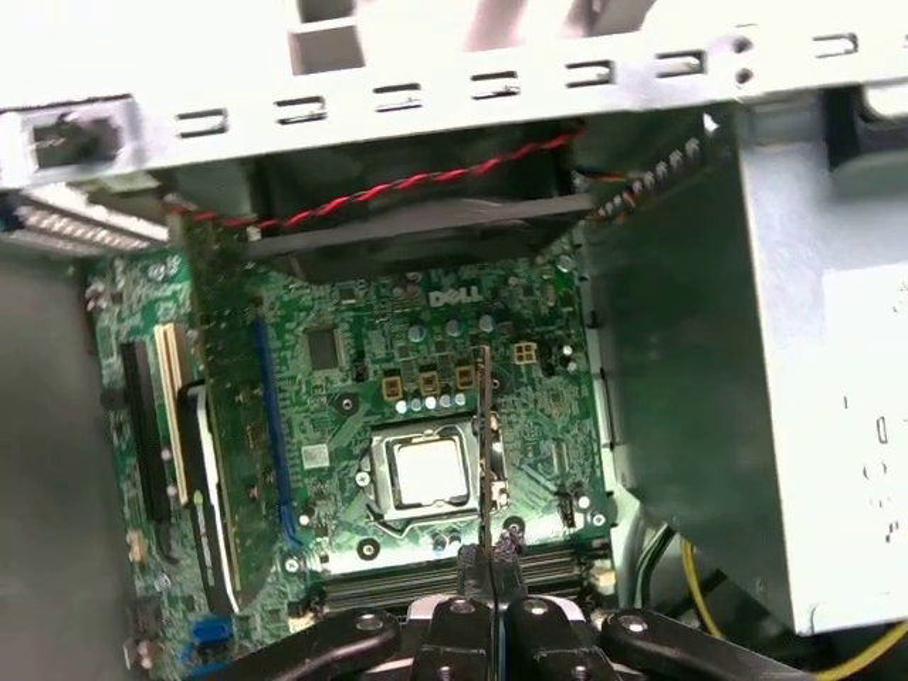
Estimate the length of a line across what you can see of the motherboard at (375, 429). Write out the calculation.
Real size ~ 24.3 cm
Edges: (117, 459), (597, 405)
Size in the image = sqrt((597 - 117)**2 + (459 - 405)**2) = 483 px
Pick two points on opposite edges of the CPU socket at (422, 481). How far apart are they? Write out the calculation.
Real size ~ 5.0 cm
Edges: (413, 422), (429, 519)
Size in the image = sqrt((429 - 413)**2 + (519 - 422)**2) = 98 px
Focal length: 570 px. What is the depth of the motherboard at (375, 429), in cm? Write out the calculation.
Depth = focal length * real size / size in the image = 570 * 24.3 / 483 = 28.7 cm
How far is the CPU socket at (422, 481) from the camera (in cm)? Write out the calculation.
Depth = focal length * real size / size in the image = 570 * 5.0 / 98 = 29.1 cm
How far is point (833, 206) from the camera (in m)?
0.14
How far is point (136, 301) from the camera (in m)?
0.28
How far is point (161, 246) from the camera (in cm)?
27.3
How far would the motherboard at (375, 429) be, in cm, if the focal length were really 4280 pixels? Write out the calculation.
Depth = focal length * real size / size in the image = 4280 * 24.3 / 483 = 215.3 cm
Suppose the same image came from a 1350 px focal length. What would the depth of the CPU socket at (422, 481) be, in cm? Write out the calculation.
Depth = focal length * real size / size in the image = 1350 * 5.0 / 98 = 68.9 cm
